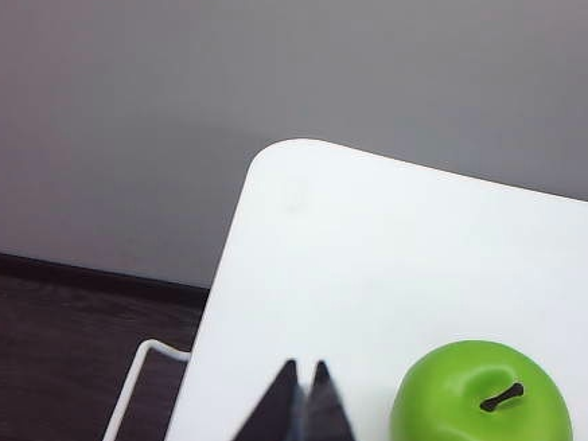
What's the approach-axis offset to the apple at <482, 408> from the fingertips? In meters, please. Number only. 0.113
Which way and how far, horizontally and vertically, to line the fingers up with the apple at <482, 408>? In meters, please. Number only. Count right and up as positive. (0.060, -0.152)
